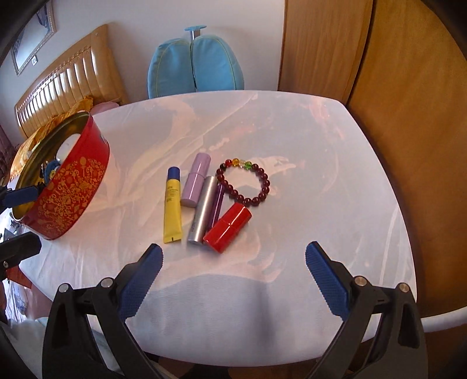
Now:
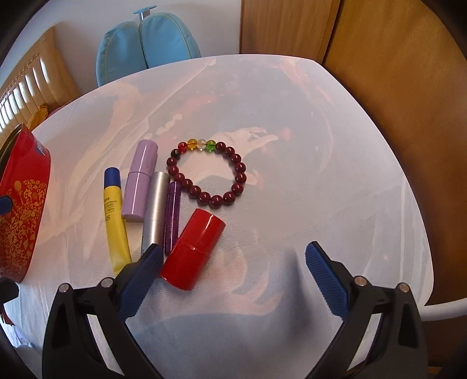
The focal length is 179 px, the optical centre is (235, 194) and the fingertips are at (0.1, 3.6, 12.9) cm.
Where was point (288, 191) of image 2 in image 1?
[296, 203]
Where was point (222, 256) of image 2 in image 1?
[245, 237]
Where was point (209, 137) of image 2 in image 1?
[248, 159]
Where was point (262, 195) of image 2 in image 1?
[278, 203]
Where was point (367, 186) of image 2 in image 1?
[359, 209]
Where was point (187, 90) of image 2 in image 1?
[234, 119]
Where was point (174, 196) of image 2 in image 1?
[220, 194]
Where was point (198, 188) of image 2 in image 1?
[236, 191]
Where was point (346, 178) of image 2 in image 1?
[342, 201]
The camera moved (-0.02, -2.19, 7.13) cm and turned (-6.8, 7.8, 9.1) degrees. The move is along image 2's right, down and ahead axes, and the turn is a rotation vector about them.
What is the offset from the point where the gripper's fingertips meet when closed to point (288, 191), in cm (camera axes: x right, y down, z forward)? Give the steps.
In image 1: (296, 203)
Lens distortion: too large to triangulate
Estimated depth ≈ 15.1 cm
Right of the camera = (x - centre x) · depth / focal length = (288 - 235) · 15.1 / 179 = 4.5 cm
Down from the camera = (y - centre y) · depth / focal length = (191 - 194) · 15.1 / 179 = -0.3 cm
From the fingertips = (right, down, depth) - fingertips = (4.5, -0.3, 15.1) - (0.1, 3.6, 12.9) = (4.4, -3.9, 2.2) cm
Between the fingers? no
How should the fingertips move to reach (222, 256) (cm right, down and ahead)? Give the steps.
In image 1: (245, 237)
Lens distortion: small
Corrected for the turn = (245, 237) rotated by (6.8, -7.8, -9.1) degrees = (226, 215)
Disparity in y = 215 - 256 = -41 px
Pixels from centre = 215 - 194 = 21 px
Depth = (focal length · move down - pixels from centre · move ahead) / disparity = (179 · (-2.19) - 21 · 7.13) / (-41) = (-392.01 - 149.73) / (-41) = -541.74 / (-41) = 13.2 cm
Right of the camera ≈ -1.0 cm
Down from the camera ≈ 4.8 cm
From the fingertips = (right, down, depth) - fingertips = (-1.0, 4.8, 13.2) - (0.1, 3.6, 12.9) = (-1.1, 1.2, 0.3) cm
Between the fingers? maybe
